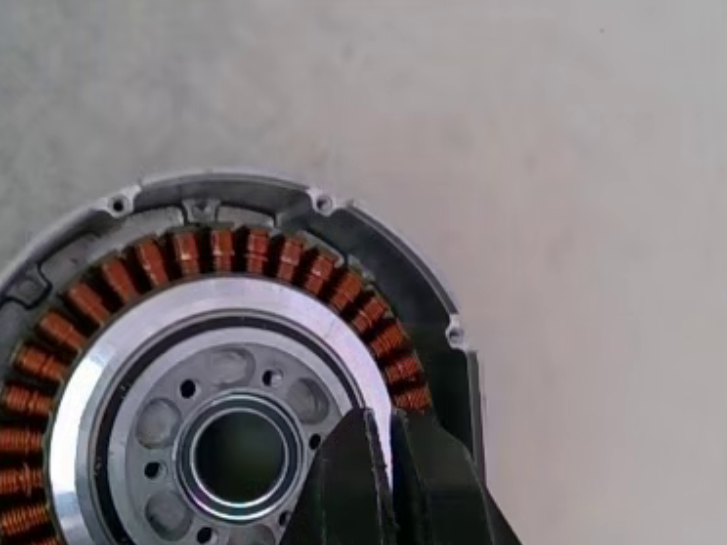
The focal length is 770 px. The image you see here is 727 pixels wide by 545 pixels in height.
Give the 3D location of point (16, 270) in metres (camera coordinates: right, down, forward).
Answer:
(-0.053, 0.000, 0.113)

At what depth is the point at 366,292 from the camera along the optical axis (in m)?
0.138

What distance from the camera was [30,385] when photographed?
0.114 meters

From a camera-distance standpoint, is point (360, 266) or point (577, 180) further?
point (577, 180)

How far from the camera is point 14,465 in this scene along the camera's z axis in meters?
0.112

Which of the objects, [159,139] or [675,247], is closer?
[159,139]

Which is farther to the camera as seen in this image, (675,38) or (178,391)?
(675,38)

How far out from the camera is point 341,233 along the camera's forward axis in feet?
0.452

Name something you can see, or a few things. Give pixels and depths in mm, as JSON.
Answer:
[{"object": "open motor housing", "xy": [212, 461], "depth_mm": 111}]

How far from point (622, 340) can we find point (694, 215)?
45 millimetres

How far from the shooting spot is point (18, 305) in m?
0.116

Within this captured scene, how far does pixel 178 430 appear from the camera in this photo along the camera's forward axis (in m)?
0.110

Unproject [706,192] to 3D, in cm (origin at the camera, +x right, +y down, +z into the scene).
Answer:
(9.3, -2.2, 21.9)

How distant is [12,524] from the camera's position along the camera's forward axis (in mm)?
109

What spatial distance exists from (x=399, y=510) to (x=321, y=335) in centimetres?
5.4

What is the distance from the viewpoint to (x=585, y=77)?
202 millimetres

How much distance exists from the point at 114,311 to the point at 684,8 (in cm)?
18.6
